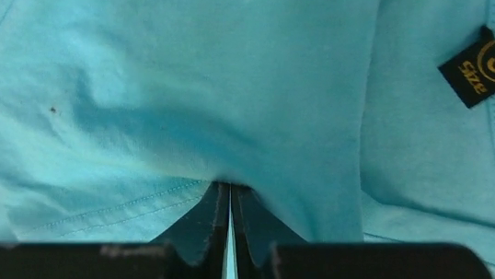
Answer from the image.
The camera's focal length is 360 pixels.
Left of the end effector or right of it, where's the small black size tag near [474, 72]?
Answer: right
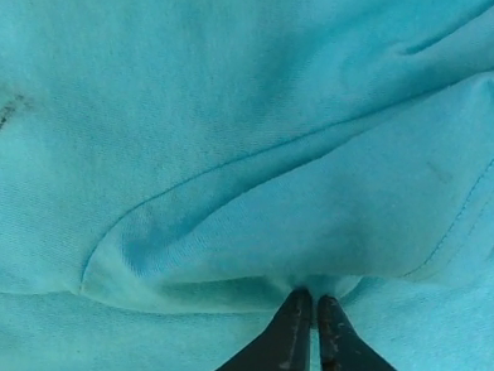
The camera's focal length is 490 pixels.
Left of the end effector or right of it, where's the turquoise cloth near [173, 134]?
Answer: left
